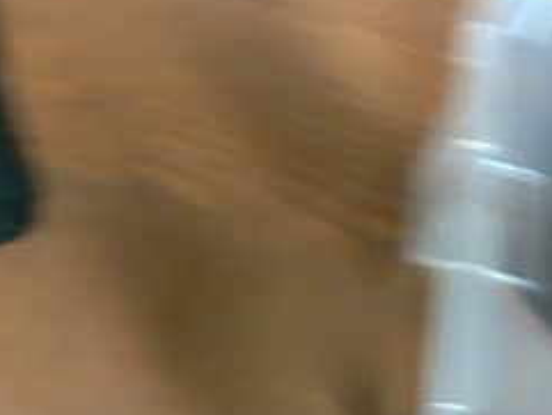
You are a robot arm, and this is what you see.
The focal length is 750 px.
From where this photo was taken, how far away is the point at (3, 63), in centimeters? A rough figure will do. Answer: 42
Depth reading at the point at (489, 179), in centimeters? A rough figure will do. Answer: 43
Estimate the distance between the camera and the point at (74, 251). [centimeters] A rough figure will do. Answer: 38
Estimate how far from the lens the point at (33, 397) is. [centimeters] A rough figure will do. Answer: 35
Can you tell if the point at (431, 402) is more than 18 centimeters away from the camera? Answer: yes
